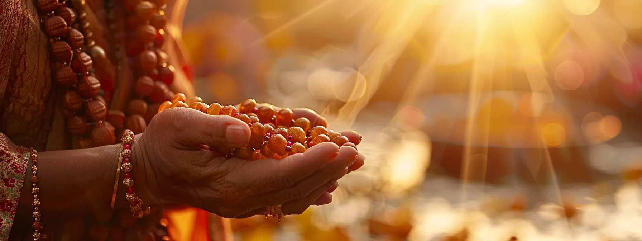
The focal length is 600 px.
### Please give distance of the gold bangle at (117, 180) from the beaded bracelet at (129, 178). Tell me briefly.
They're about 10mm apart.

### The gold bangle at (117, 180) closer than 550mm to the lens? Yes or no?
yes

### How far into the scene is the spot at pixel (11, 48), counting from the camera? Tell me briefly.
Maybe 413mm.

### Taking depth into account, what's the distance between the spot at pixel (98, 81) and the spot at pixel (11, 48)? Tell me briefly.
Just about 67mm.

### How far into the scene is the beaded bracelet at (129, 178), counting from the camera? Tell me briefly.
I'd say 428mm.

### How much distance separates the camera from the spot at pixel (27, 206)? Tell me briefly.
Its depth is about 417mm.

